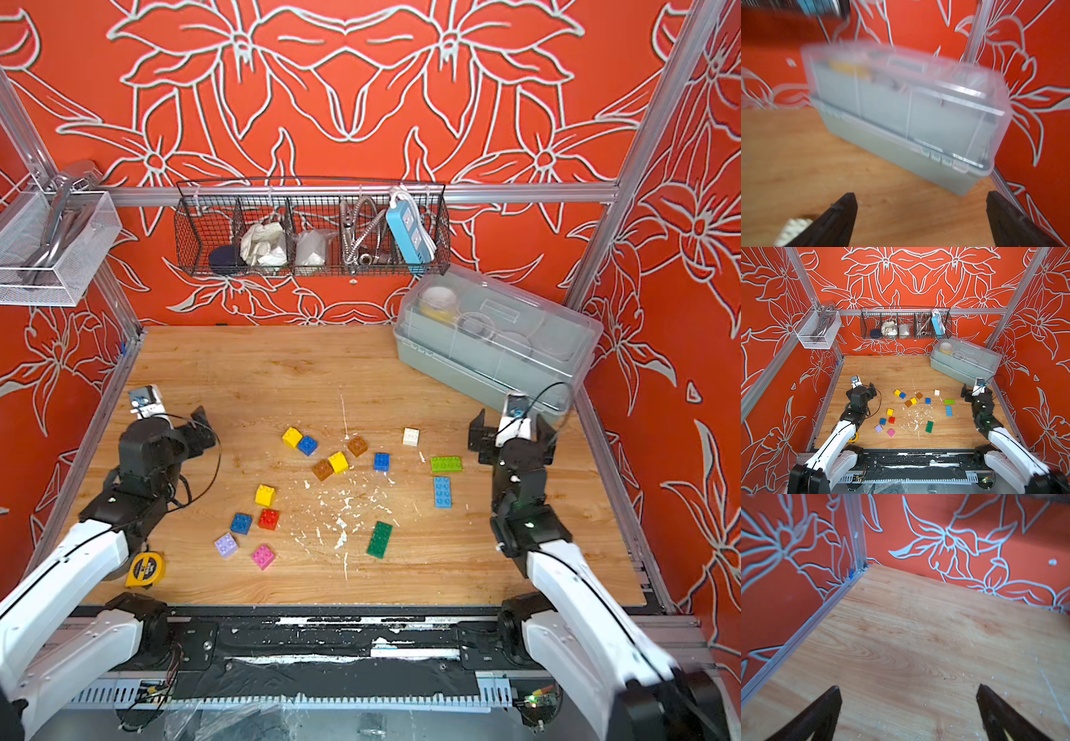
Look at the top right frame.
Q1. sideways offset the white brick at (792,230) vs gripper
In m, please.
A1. 0.197 m left

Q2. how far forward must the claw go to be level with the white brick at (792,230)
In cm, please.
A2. 5.4 cm

